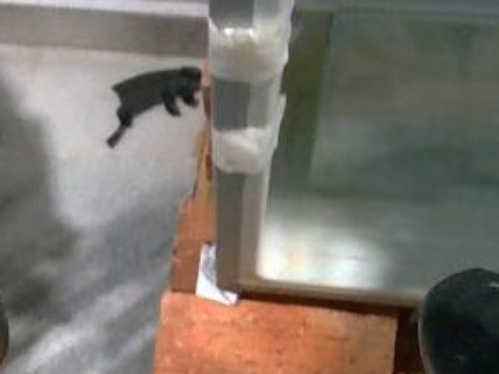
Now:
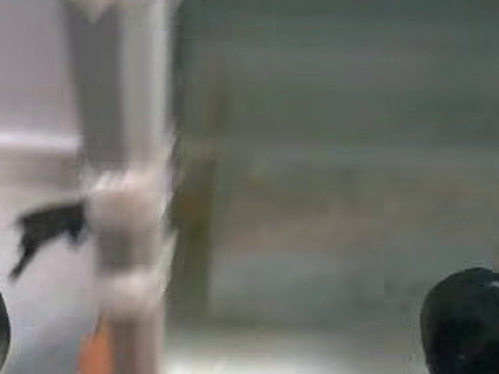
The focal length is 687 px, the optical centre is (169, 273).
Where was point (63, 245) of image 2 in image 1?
[160, 115]
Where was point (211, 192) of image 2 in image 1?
[324, 53]
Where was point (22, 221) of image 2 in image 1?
[120, 89]
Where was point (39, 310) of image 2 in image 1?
[134, 181]
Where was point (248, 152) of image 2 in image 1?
[368, 9]
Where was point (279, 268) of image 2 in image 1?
[385, 136]
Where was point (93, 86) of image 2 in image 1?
out of view
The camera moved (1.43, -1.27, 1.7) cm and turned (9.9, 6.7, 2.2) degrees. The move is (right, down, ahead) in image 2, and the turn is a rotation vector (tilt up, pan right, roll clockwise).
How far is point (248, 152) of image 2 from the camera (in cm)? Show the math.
In image 1: (368, 9)
Lens distortion: small
Corrected for the turn = (368, 9) rotated by (-9.9, -6.7, -2.2) degrees = (269, 137)
Parallax in x = 269 - 248 = 21 px
Pixels from centre = 269 - 169 = 100 px
Depth = (focal length × move right - pixels from centre × move ahead) / parallax = (687 × 1.43 - 100 × 1.7) / 21 = (982.41 - 170) / 21 = 812.41 / 21 = 38.7 cm
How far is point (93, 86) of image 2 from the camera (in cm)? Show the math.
In image 1: out of view, so can't triangulate
Estimated depth ≈ 24.3 cm
